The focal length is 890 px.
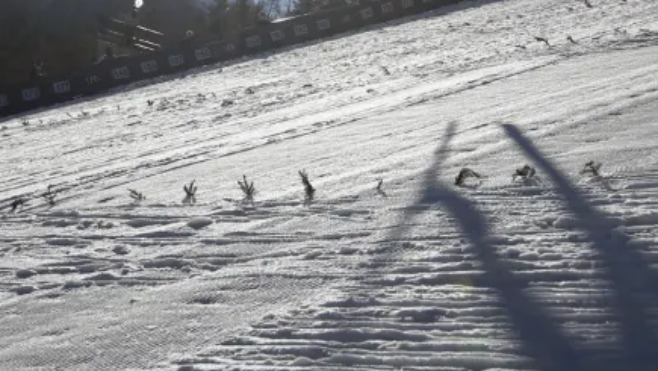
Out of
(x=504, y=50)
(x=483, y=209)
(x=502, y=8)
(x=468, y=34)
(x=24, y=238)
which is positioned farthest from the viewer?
(x=502, y=8)

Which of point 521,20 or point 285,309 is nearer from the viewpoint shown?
point 285,309

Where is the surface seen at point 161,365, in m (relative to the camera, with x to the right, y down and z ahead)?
(-0.58, 0.62, 3.15)

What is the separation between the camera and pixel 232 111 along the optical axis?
12.1 metres

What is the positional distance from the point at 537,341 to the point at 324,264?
4.38 ft

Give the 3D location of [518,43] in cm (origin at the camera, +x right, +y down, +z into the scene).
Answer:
(300, -227, 1401)

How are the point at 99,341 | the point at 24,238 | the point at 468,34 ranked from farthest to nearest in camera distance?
1. the point at 468,34
2. the point at 24,238
3. the point at 99,341

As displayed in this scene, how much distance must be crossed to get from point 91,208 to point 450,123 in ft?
10.1

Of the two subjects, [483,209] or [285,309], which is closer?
[285,309]

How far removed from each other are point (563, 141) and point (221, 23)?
6090 centimetres

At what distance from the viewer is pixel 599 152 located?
538 centimetres

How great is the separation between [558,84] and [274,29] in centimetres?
1767

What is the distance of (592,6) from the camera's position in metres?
17.6

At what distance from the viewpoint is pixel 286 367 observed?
9.71ft

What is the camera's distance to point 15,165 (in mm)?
9876

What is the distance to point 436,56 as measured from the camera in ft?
47.9

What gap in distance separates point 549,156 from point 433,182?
775 millimetres

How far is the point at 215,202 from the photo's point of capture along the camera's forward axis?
584 cm

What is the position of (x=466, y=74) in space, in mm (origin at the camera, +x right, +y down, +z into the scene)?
(1761, -1422, 11322)

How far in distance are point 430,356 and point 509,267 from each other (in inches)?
32.9

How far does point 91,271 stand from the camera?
4549mm

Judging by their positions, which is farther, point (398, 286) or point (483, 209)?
point (483, 209)

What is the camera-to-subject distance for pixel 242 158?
765 cm
